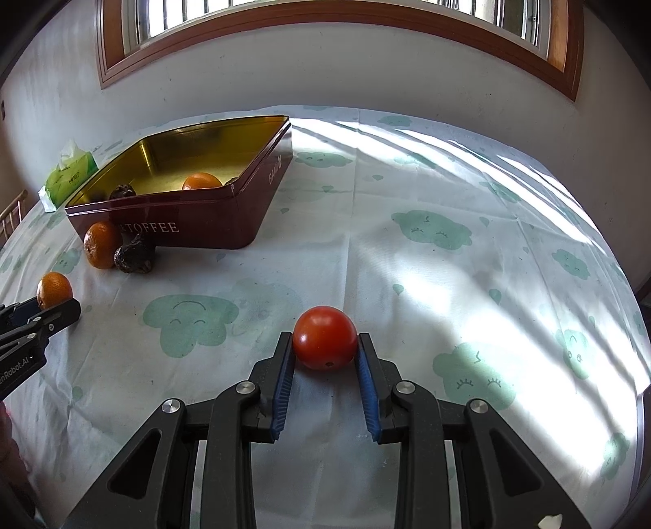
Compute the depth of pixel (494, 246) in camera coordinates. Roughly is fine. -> 18 centimeters
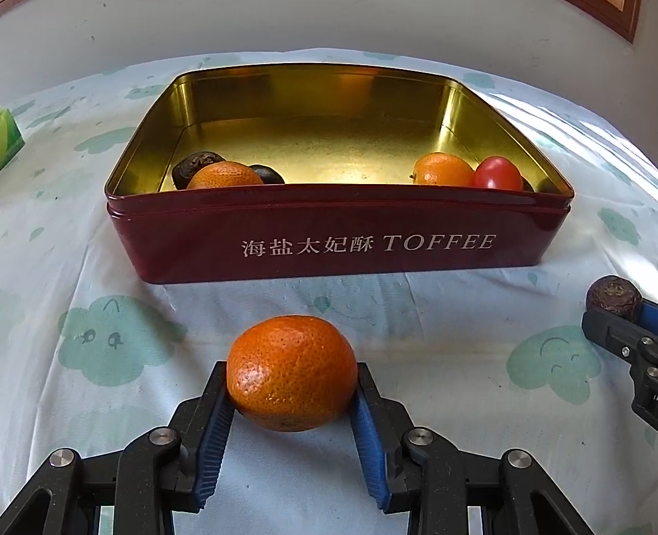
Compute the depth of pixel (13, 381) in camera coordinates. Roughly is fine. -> 10 centimeters
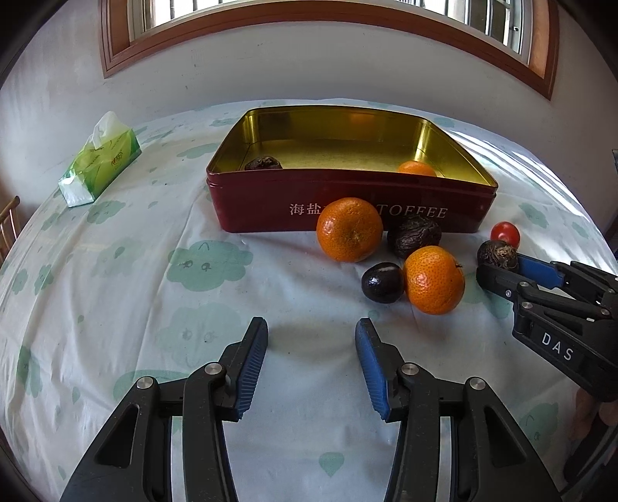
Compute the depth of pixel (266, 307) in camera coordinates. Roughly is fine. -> 14 centimeters
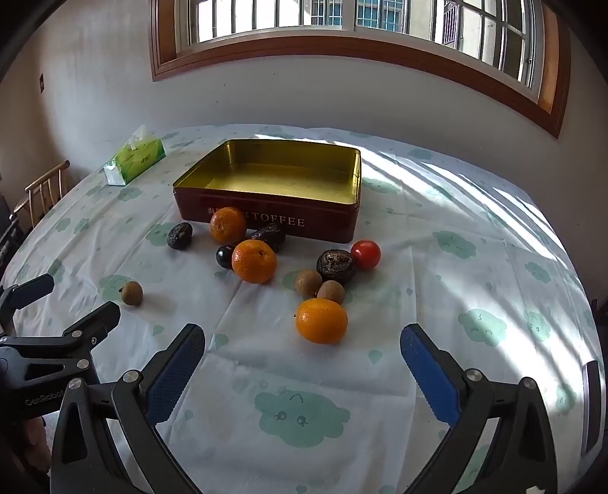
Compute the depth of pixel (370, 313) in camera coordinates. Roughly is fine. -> 20 centimeters
